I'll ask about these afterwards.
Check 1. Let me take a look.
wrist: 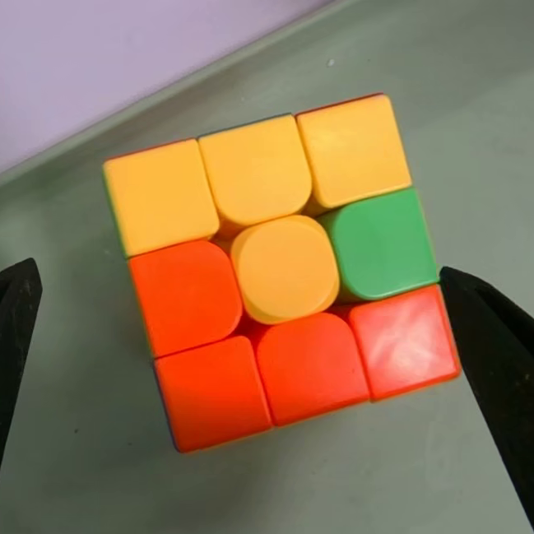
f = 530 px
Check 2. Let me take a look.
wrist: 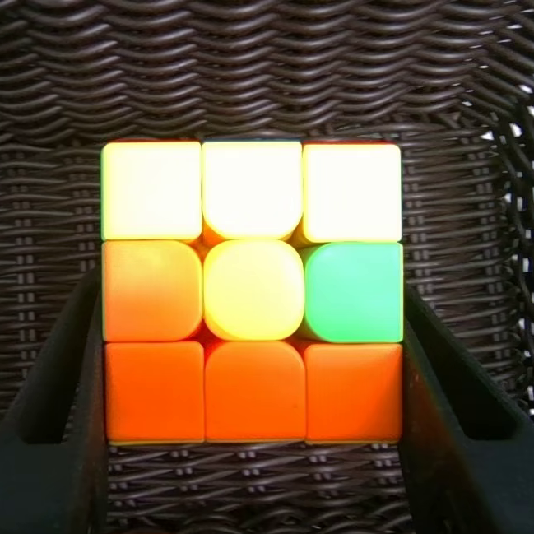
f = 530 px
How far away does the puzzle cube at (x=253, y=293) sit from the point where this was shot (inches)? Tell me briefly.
The puzzle cube at (x=253, y=293) has a depth from the camera of 4 inches.
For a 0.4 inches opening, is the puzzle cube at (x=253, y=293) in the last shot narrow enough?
no
